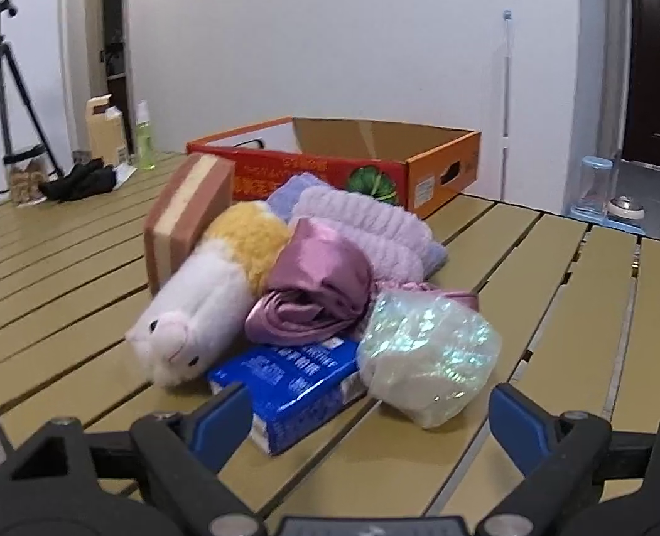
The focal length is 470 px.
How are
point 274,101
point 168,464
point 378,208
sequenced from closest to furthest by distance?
point 168,464 → point 378,208 → point 274,101

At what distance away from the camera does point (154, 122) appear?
296.0cm

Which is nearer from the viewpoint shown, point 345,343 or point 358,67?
point 345,343

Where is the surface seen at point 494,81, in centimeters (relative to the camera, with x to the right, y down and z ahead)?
(56.8, -66.7, 148.7)

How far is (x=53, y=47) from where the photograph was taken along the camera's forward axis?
1270 mm

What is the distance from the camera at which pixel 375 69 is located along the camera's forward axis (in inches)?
69.77

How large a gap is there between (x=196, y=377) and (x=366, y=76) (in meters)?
1.793

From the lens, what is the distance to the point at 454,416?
0.750ft

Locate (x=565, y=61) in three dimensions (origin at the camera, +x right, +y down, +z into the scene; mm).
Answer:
(766, -698, 1303)

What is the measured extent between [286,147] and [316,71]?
1381 mm

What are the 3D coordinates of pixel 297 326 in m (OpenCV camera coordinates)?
(-0.017, 0.030, 0.238)

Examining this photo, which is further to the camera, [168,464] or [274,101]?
[274,101]

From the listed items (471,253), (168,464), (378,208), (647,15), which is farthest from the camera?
(647,15)

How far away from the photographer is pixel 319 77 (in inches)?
77.12

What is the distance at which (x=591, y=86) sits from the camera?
1546 millimetres

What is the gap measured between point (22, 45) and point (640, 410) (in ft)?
5.752

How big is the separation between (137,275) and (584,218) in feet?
5.112

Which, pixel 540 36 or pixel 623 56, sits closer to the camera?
pixel 540 36

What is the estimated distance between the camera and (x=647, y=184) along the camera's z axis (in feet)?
8.372

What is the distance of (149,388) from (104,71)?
4.226 metres

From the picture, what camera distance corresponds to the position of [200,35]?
7.773 ft

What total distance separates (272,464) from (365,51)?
185.2cm

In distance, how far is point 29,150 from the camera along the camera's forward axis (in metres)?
0.693
